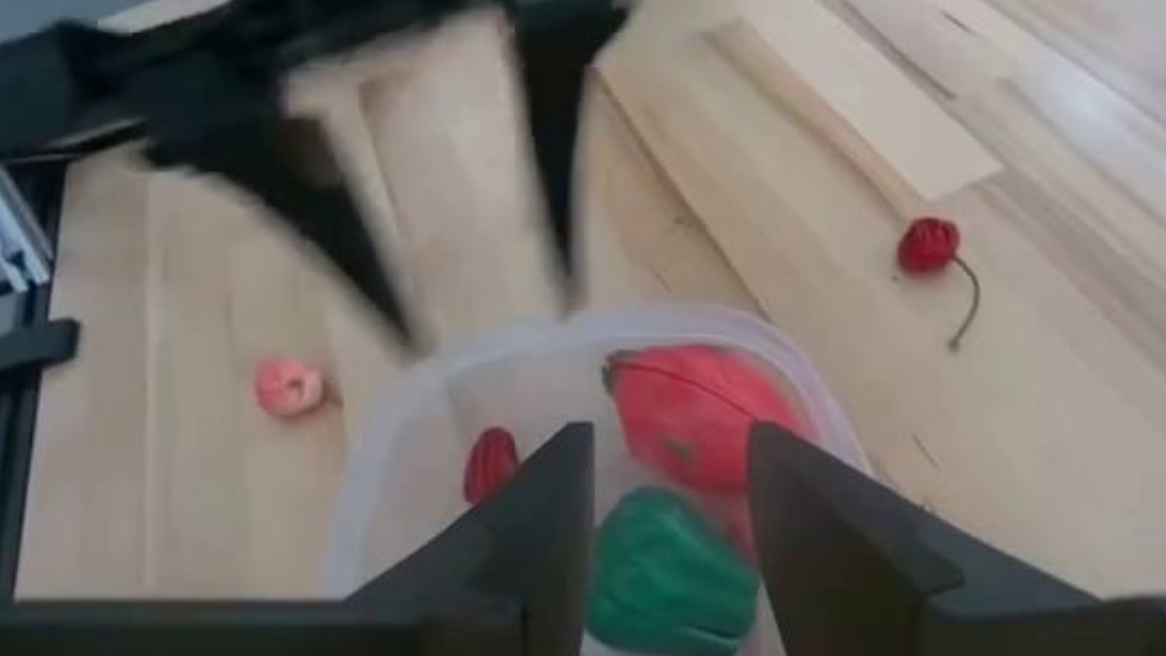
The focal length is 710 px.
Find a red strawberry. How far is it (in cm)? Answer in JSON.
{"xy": [485, 463], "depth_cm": 25.7}
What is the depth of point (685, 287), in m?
0.313
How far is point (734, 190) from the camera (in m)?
0.340
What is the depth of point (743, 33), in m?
0.407
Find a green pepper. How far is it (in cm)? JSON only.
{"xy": [674, 587], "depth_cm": 19.6}
